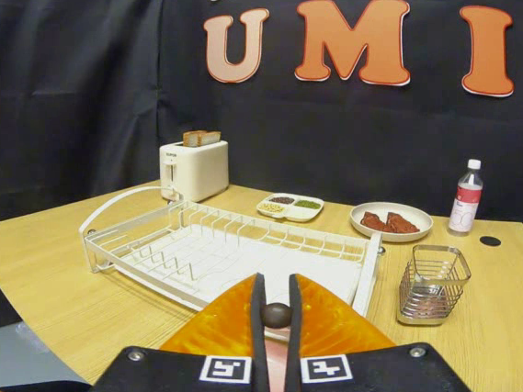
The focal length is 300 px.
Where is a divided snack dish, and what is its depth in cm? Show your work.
Position in the image: (284, 211)
Endpoints: (258, 202), (320, 211)
Apparent size = √((320 - 258)² + (211 - 202)²) = 63 px
Actual size ≈ 15.8 cm
Depth = focal length × actual size / apparent size = 300 × 15.8 / 63 = 75.2 cm
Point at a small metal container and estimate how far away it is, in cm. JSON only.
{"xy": [418, 309], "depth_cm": 28.9}
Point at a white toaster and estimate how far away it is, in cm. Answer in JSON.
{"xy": [194, 167], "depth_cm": 71.0}
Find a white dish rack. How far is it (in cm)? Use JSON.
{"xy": [189, 248], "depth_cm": 49.3}
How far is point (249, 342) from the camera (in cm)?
8.1
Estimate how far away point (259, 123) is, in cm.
98.6
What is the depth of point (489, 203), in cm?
67.4
